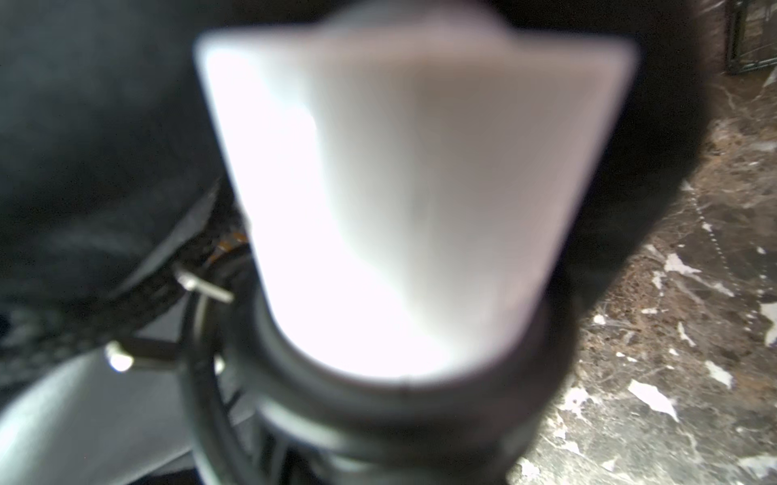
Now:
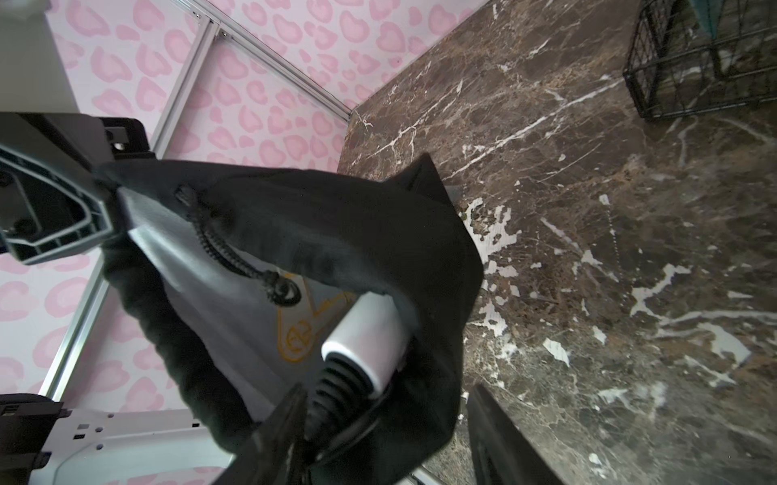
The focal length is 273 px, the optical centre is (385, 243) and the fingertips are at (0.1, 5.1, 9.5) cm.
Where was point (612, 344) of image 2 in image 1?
[745, 388]
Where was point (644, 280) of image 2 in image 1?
[775, 292]
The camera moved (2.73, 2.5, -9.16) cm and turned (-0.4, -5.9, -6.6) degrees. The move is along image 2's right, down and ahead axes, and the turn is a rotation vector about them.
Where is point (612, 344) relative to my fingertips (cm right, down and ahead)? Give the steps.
In image 1: (745, 388)
Lens distortion: small
Corrected for the turn = (745, 388) rotated by (0.4, 5.9, 6.6) degrees = (809, 457)
Shift in x = 809 - 612 = 197 px
Pixels from centre = 809 - 385 = 424 px
Depth = (focal length × move right - pixels from centre × move ahead) / shift = (273 × 2.73 - 424 × (-9.16)) / 197 = (745.29 - (-3883.84)) / 197 = 4629.13 / 197 = 23.5 cm
Right of the camera ≈ 19.6 cm
Down from the camera ≈ 8.2 cm
Offset = (right, down, depth) - fingertips = (19.6, 8.2, 23.5) - (0.1, 5.1, 9.5) = (19.5, 3.1, 14.0) cm
Between the fingers? no
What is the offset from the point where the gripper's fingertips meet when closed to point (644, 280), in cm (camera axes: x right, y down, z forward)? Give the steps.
In image 1: (775, 292)
Lens distortion: small
Corrected for the turn = (775, 292) rotated by (0.4, 5.9, 6.6) degrees = (864, 353)
Shift in x = 864 - 644 = 220 px
Pixels from centre = 864 - 385 = 479 px
Depth = (focal length × move right - pixels from centre × move ahead) / shift = (273 × 2.73 - 479 × (-9.16)) / 220 = (745.29 - (-4387.64)) / 220 = 5132.93 / 220 = 23.3 cm
Right of the camera ≈ 22.2 cm
Down from the camera ≈ 3.0 cm
Offset = (right, down, depth) - fingertips = (22.2, 3.0, 23.3) - (0.1, 5.1, 9.5) = (22.1, -2.1, 13.8) cm
Between the fingers? no
